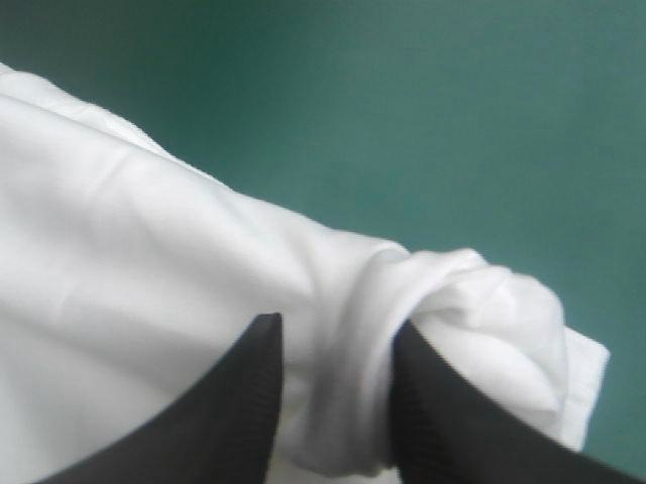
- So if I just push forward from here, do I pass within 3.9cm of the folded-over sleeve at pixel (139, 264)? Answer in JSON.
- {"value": false}
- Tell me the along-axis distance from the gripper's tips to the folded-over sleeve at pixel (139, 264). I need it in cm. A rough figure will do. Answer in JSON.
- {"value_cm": 3}
